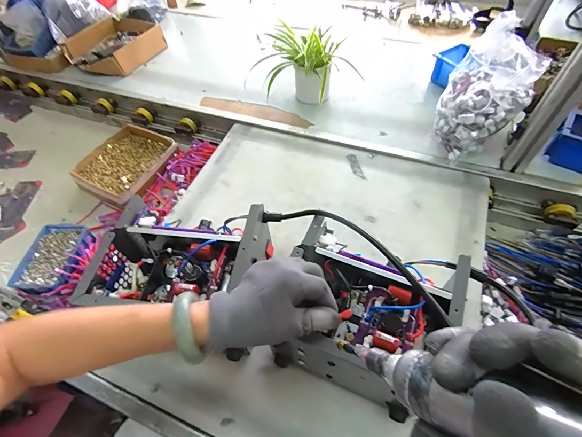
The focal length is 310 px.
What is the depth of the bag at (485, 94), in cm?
64.0
